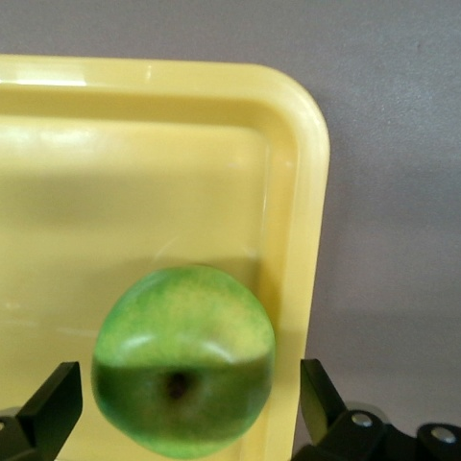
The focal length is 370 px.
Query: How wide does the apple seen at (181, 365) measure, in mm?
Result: 72 mm
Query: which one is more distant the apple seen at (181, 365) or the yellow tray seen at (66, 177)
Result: the yellow tray
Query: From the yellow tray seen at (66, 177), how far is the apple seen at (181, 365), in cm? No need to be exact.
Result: 11 cm
